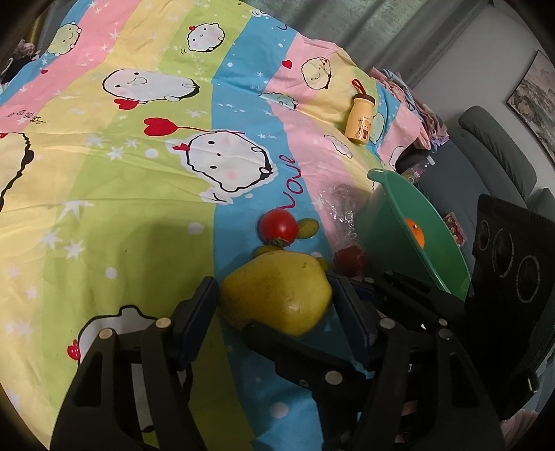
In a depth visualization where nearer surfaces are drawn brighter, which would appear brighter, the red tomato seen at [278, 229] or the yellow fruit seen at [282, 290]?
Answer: The yellow fruit
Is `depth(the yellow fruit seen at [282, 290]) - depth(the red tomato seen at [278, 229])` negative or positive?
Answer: Negative
